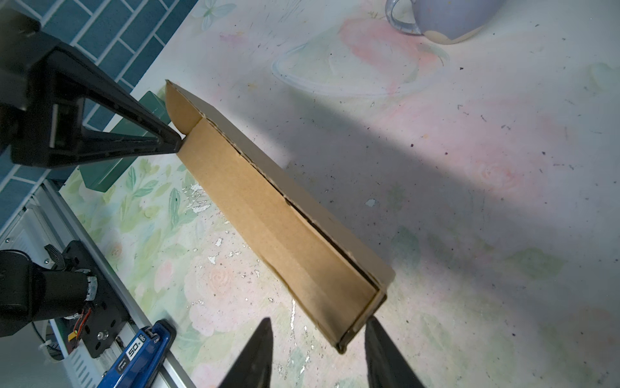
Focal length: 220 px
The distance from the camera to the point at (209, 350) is 0.286m.
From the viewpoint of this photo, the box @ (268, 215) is 0.144m away.
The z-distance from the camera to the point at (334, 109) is 0.331m.
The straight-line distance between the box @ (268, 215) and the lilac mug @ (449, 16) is 0.302m.
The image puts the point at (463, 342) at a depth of 0.219m.
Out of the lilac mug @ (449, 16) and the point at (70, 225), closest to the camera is the lilac mug @ (449, 16).
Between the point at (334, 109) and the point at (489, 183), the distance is 0.219m.
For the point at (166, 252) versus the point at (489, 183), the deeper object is the point at (166, 252).
